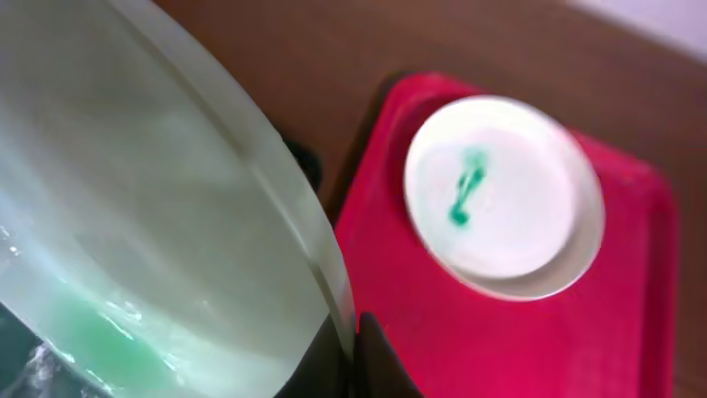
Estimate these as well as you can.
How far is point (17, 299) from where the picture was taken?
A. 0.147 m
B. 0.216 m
A
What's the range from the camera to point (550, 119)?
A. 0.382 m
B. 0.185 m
A
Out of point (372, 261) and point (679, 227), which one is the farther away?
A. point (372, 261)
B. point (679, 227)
B
